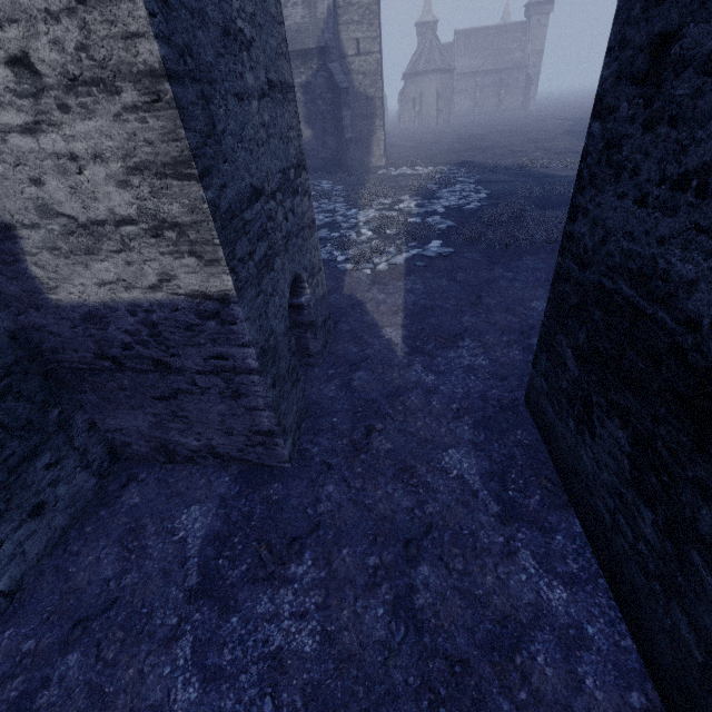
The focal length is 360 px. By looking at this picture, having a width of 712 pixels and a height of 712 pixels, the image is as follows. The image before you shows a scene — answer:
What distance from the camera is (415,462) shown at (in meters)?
4.63

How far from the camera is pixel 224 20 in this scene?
312cm

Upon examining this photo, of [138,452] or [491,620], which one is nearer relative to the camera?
[491,620]

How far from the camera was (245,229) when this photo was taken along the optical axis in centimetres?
347

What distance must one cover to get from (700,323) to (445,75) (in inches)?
2739

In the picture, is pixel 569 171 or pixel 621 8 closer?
pixel 621 8

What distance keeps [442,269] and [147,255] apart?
7884 mm

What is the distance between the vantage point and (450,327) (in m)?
7.23

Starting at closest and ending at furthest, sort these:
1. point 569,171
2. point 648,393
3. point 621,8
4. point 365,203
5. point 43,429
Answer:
point 648,393 < point 621,8 < point 43,429 < point 365,203 < point 569,171

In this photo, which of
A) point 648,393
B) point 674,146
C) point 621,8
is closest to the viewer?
point 674,146

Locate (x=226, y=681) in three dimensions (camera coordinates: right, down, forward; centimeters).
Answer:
(-109, 275, 300)

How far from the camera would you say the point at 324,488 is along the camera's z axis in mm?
4434

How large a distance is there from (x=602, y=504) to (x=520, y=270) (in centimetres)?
709

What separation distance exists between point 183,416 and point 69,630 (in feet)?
7.25

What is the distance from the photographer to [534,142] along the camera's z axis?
2900 centimetres

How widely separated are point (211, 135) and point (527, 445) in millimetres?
4879

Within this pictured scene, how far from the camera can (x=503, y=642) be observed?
3.04 metres

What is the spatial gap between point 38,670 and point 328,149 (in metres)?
27.2

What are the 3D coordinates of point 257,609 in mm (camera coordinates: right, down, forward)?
(-946, 2433, 3422)

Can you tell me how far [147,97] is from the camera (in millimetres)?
2438

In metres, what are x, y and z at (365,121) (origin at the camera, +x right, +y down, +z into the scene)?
(0.67, -16.63, 25.28)

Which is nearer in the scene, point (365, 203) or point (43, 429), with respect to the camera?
point (43, 429)

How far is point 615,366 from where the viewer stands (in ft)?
9.82
